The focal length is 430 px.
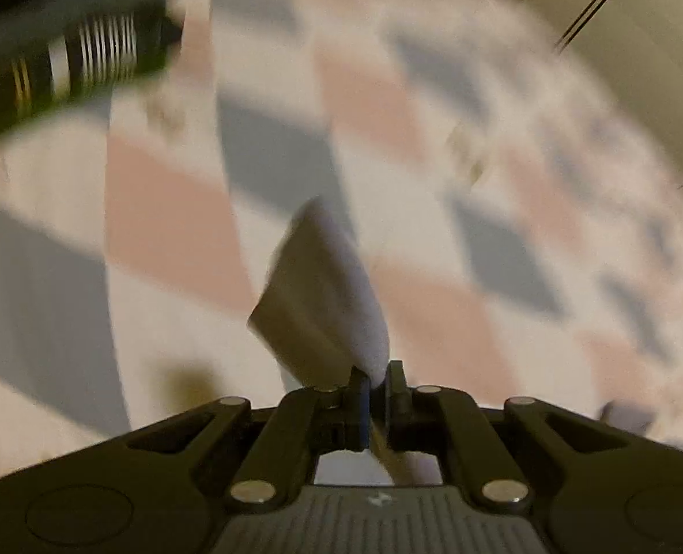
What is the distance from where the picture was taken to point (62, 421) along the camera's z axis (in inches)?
9.55

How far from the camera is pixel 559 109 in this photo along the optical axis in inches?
28.96

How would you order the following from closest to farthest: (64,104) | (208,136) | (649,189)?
(64,104) < (208,136) < (649,189)

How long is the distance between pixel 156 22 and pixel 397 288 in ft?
1.193

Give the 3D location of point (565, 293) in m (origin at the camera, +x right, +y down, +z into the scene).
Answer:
(0.288, 0.024, 0.507)

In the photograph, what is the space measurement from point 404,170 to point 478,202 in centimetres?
10.6

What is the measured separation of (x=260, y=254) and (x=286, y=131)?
15.5 cm

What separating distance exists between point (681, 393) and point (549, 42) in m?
0.918

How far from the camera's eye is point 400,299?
419mm

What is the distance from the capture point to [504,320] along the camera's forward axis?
453 mm

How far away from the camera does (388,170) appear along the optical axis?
0.474 meters

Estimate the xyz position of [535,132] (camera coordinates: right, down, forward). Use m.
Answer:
(0.323, -0.244, 0.646)

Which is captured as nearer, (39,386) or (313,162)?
(39,386)

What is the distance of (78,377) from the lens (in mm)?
263

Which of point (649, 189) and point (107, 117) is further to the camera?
point (649, 189)

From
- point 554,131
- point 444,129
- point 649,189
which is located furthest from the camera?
point 649,189

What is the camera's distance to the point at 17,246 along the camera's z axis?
0.279 m

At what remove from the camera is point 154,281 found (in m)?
0.320

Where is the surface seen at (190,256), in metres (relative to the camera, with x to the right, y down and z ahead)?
(-0.126, -0.016, 0.346)

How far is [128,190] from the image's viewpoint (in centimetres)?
34.4

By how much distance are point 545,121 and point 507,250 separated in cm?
35.0

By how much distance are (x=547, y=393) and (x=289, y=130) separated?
40.8 cm

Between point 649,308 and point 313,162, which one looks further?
point 649,308
